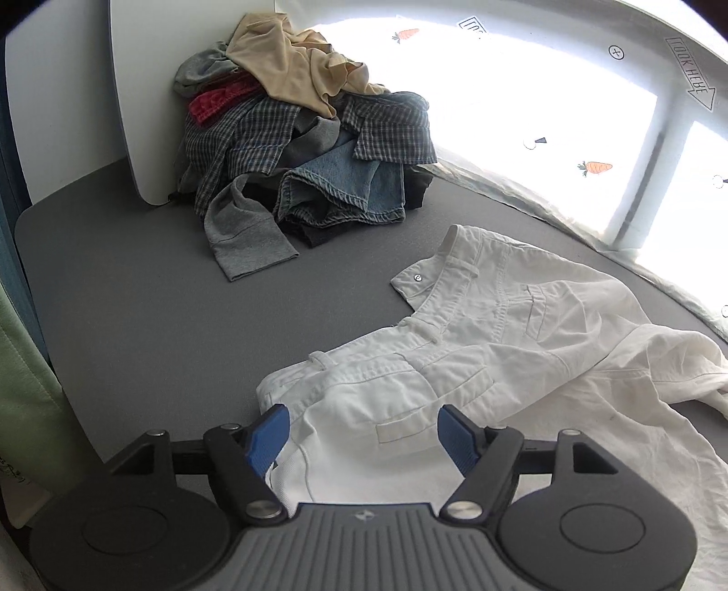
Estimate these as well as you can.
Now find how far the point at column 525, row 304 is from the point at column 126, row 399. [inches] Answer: 16.4
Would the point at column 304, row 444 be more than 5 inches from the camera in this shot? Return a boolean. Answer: True
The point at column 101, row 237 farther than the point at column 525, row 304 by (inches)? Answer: 4.5
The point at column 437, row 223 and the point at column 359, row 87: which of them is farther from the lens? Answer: point at column 437, row 223
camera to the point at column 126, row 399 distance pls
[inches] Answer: 10.3
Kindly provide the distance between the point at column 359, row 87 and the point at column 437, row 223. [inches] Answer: 10.0
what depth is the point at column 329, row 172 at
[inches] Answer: 16.7
